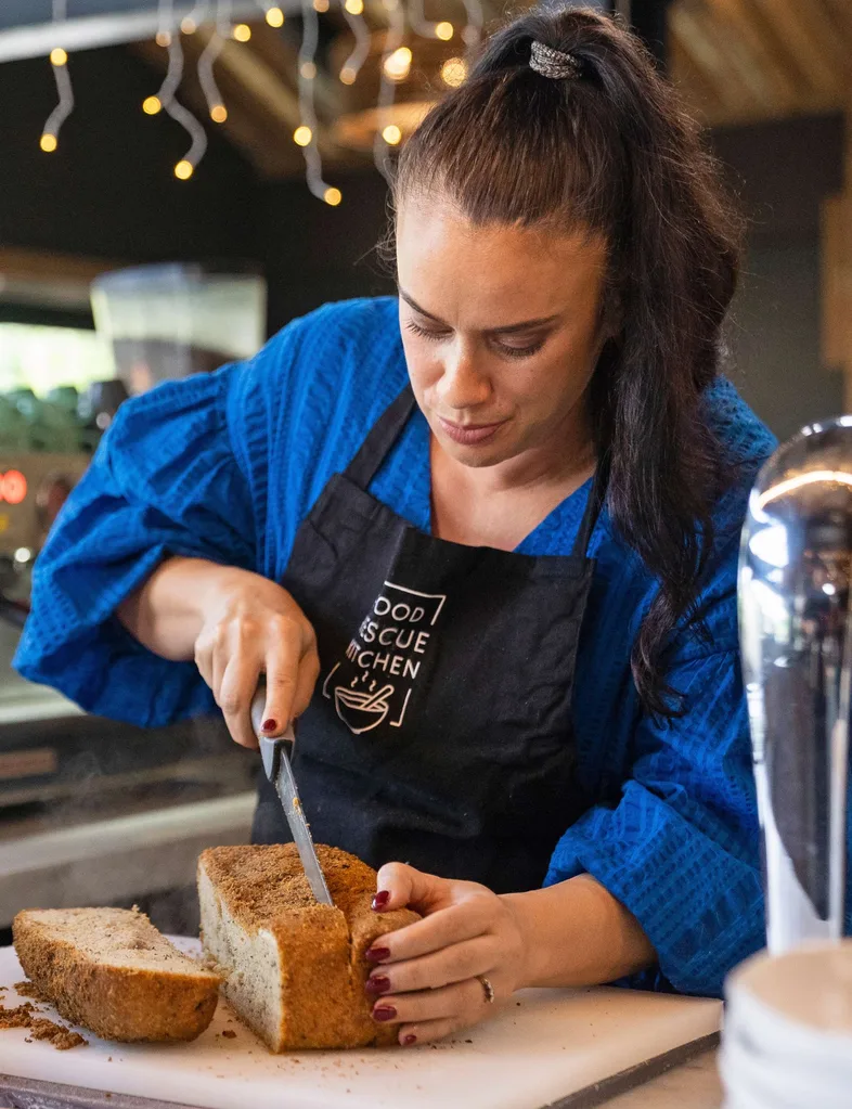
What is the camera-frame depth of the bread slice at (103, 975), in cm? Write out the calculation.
Edges: (26, 976), (219, 976)
Real size parallel to the image plane ≈ 15.1 cm
Size in the image = 219 - 26 = 193 px
Focal length ≈ 1320 px
Distance from the camera = focal length · real size / size in the image = 1320 · 15.1 / 193 = 103.3 cm
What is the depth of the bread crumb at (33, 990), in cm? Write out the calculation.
Edges: (14, 987), (48, 998)
Real size parallel to the image plane ≈ 3.2 cm
Size in the image = √((48 - 14)² + (998 - 987)²) = 36 px
Distance from the camera = focal length · real size / size in the image = 1320 · 3.2 / 36 = 117.3 cm
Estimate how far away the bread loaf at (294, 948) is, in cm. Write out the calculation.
Edges: (199, 916), (419, 916)
Real size parallel to the image plane ≈ 17.3 cm
Size in the image = 419 - 199 = 220 px
Distance from the camera = focal length · real size / size in the image = 1320 · 17.3 / 220 = 103.8 cm
